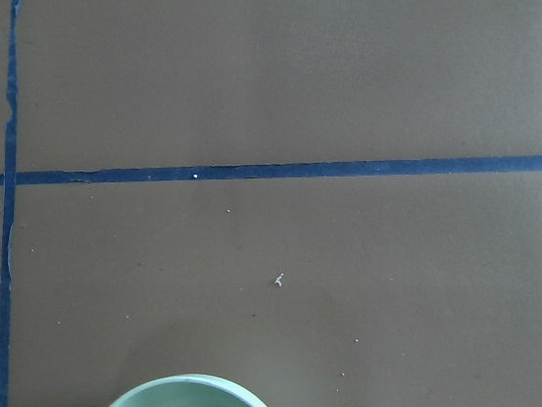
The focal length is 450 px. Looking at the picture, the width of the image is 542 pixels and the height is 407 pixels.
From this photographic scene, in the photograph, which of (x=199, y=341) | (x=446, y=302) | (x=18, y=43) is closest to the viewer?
(x=446, y=302)

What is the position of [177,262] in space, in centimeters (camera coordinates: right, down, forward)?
(-6.6, 4.2, 32.1)

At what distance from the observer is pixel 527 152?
29.3 cm

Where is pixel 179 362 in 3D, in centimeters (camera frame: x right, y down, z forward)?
(-6.4, 11.1, 31.6)

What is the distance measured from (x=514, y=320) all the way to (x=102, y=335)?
28.0cm

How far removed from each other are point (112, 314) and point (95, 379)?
4.8 cm

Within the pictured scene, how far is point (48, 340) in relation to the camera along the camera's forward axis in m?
0.331

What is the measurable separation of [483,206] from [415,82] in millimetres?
94

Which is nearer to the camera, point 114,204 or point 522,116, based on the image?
point 522,116

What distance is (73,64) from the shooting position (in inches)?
13.55

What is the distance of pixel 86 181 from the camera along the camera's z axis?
336mm

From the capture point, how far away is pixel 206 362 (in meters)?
0.313

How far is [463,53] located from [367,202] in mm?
118

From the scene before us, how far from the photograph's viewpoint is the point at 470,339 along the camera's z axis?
289mm

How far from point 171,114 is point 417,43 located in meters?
0.178

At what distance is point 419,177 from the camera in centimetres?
30.1

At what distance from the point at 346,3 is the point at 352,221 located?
0.497 feet

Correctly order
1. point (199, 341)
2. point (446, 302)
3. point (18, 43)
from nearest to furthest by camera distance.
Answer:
point (446, 302), point (199, 341), point (18, 43)

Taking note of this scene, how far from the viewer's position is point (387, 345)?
296 millimetres

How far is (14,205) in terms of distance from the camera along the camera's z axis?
343 millimetres

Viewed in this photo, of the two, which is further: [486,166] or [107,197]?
[107,197]

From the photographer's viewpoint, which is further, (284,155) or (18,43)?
(18,43)

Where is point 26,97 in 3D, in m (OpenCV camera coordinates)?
(-0.186, -0.081, 0.348)
